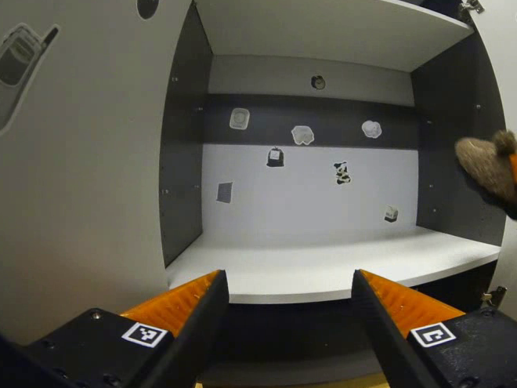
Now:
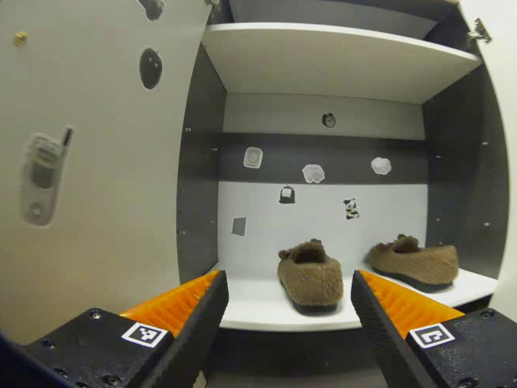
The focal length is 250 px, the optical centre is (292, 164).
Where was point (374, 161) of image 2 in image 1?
[365, 125]
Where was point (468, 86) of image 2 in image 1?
[458, 55]
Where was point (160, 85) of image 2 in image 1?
[155, 18]
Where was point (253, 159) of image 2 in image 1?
[239, 120]
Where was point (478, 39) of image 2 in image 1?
[470, 10]
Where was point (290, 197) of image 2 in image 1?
[278, 160]
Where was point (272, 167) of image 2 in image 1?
[259, 129]
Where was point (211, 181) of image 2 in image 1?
[195, 144]
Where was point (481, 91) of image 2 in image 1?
[473, 57]
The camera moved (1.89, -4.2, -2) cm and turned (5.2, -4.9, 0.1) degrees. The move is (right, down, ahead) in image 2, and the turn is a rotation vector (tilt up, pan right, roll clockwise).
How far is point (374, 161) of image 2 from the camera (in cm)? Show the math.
Match in image 1: (365, 125)
Lens distortion: too large to triangulate
Depth by eye ≈ 54.9 cm
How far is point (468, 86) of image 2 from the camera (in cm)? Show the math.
Match in image 1: (458, 55)
Lens distortion: too large to triangulate
Depth by eye ≈ 37.7 cm
